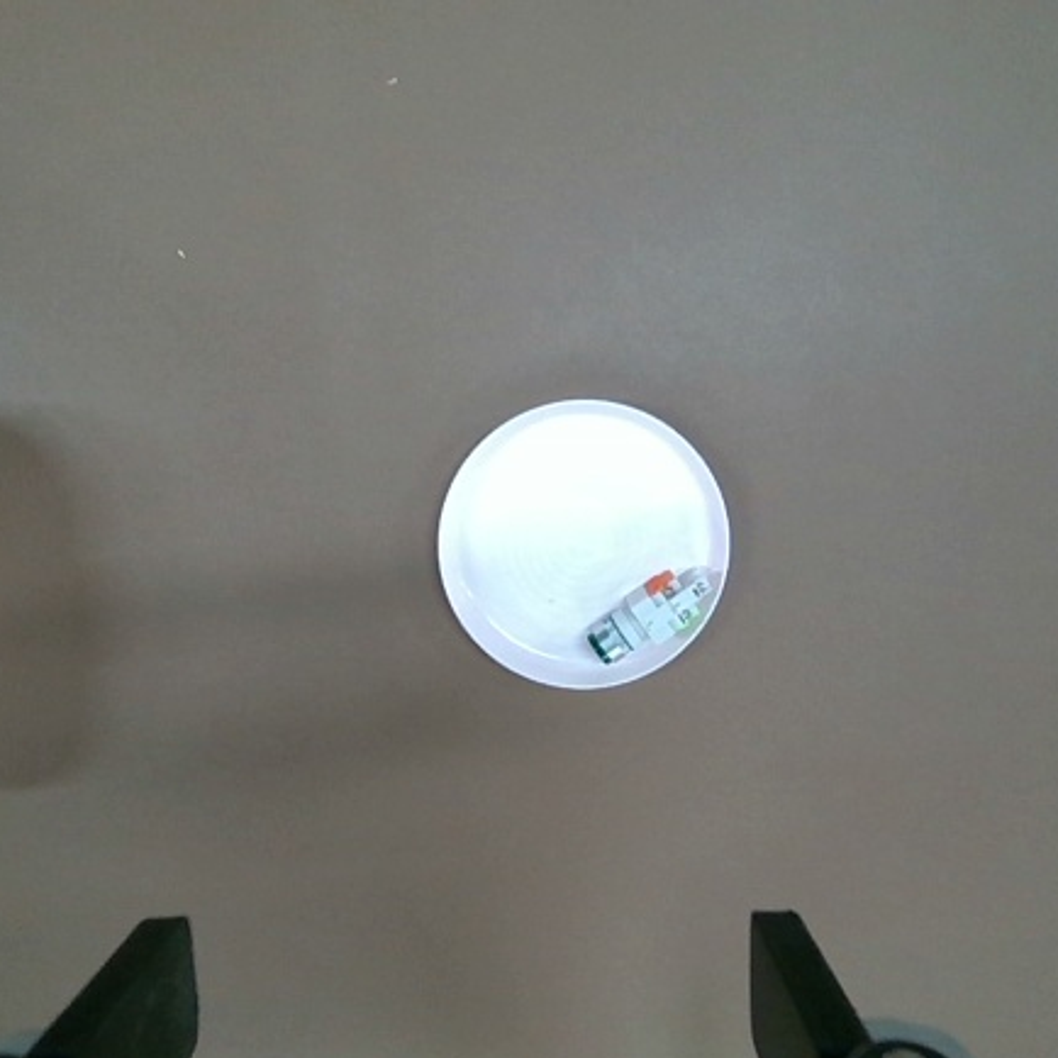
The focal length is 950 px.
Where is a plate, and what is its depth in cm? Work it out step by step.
Position in the image: (542, 527)
Edges: (437, 544), (730, 544)
Apparent size = 730 - 437 = 293 px
True size ≈ 18.7 cm
Distance from the camera = focal length · true size / apparent size = 950 · 18.7 / 293 = 60.6 cm
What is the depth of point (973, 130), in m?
0.568
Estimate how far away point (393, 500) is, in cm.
61.5
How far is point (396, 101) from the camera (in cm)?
57.2
